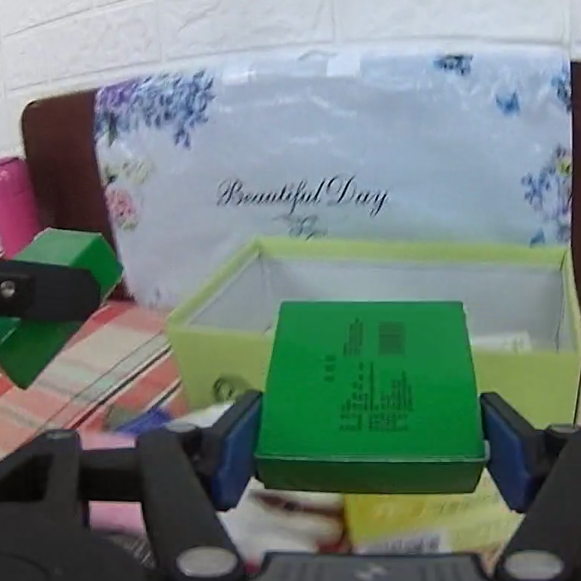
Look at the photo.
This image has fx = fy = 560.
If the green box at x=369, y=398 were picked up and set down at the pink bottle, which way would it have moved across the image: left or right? left
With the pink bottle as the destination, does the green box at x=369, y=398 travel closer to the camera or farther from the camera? farther
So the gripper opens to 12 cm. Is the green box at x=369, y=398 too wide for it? no
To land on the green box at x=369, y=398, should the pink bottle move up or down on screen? down
